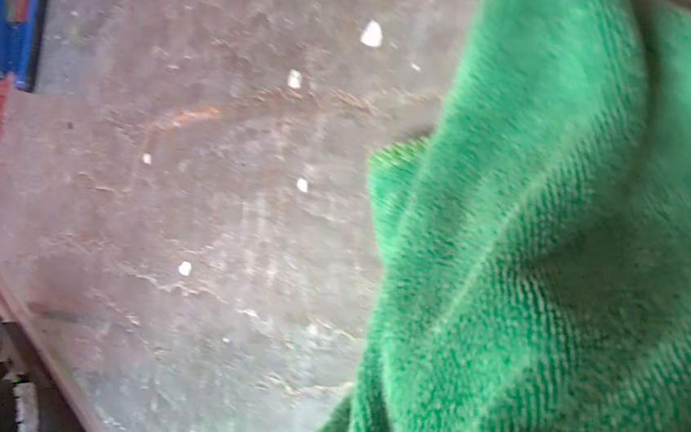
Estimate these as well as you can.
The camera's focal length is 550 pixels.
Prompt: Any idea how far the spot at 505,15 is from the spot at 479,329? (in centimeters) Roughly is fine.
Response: Approximately 8 cm.

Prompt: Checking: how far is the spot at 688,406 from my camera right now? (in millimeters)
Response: Approximately 90 mm.

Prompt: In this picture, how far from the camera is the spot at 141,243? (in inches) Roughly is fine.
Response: Approximately 14 in.

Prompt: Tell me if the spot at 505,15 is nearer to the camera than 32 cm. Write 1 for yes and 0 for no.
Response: 1

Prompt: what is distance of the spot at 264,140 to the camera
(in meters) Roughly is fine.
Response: Approximately 0.26 m.

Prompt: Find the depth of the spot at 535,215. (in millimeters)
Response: Approximately 111 mm.

